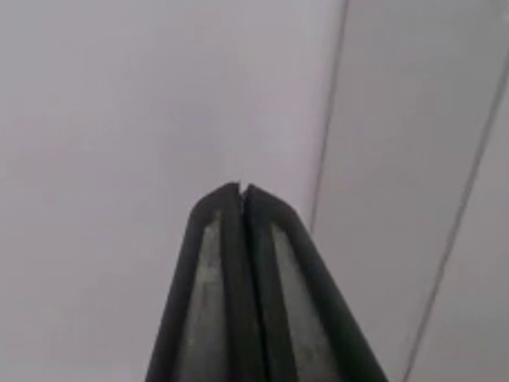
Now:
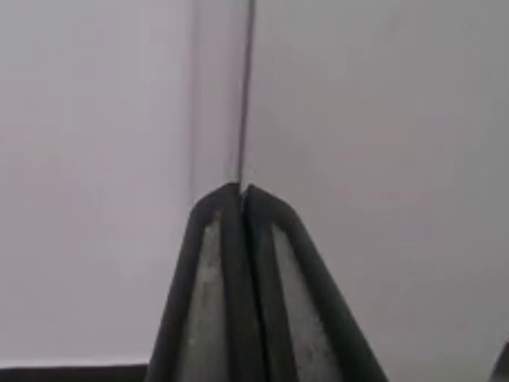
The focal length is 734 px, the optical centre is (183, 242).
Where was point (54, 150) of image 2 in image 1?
[170, 184]
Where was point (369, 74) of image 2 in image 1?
out of view
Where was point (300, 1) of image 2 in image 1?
out of view
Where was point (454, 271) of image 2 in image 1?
out of view
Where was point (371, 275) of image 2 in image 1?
out of view
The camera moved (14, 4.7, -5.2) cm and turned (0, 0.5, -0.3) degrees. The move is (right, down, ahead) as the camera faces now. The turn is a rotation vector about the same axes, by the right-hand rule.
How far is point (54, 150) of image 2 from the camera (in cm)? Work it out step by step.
Match in image 1: (170, 184)
Lens distortion: small
Corrected for the turn = (170, 184) rotated by (0, -0.5, 0.3) degrees = (164, 184)
Shift in x = 164 − 54 = 110 px
Pixels from centre = 164 − 183 = -19 px
Depth = (focal length × move right − pixels from centre × move ahead) ÷ shift = (734 × 14 − (-19) × (-5.2)) ÷ 110 = (10276 − 98.8) ÷ 110 = 10177.2 ÷ 110 = 92.5 cm
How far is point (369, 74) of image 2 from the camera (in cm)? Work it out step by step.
Match in image 1: out of view, so can't triangulate
Depth by eye ≈ 51.1 cm
